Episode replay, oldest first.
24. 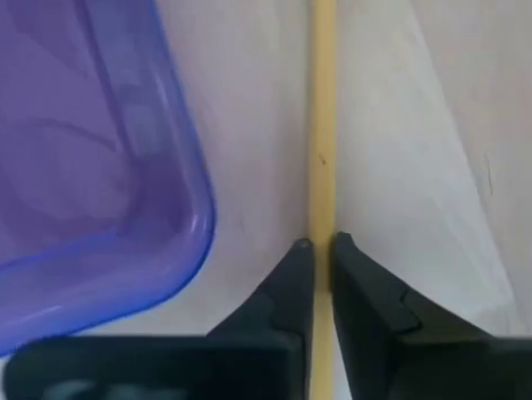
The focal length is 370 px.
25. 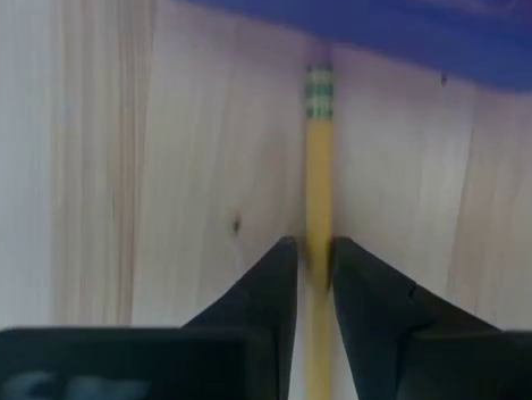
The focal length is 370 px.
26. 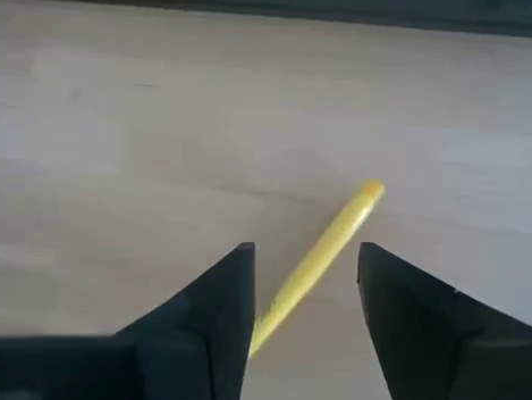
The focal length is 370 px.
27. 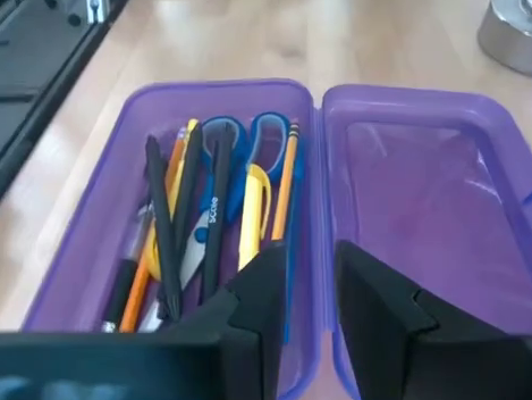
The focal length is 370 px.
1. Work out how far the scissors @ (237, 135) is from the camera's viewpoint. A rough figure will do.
The scene depth at the scissors @ (237, 135) is 0.27 metres.
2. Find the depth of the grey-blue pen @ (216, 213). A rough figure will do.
Relative to the camera, the grey-blue pen @ (216, 213) sits at a depth of 0.23 metres.
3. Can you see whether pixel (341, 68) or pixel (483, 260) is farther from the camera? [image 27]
Measured from the camera, the farther of pixel (341, 68) and pixel (483, 260) is pixel (341, 68).
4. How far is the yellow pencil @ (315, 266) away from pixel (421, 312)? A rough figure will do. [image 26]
The distance separating the yellow pencil @ (315, 266) and pixel (421, 312) is roughly 0.11 metres.
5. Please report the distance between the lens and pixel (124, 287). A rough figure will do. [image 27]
From the lens, pixel (124, 287) is about 0.21 metres away.
